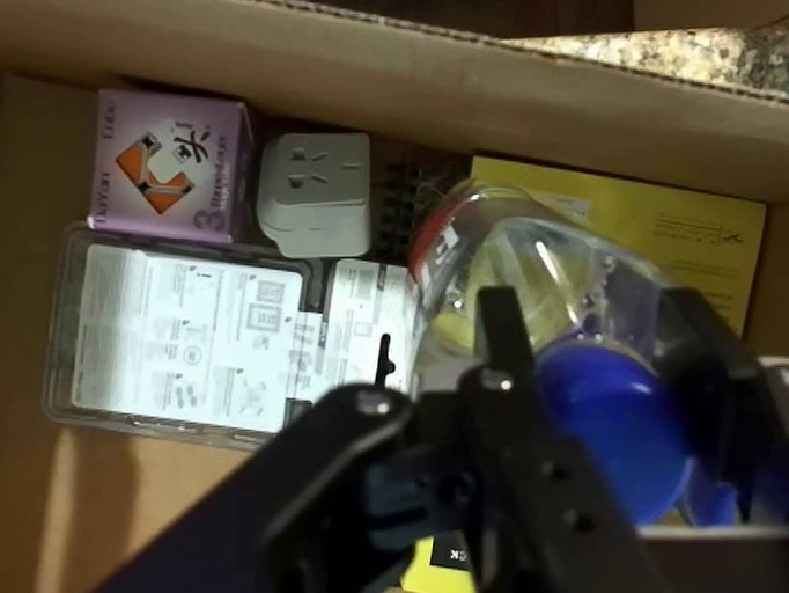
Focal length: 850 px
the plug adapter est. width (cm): 5
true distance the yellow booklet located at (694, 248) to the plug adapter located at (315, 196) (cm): 18
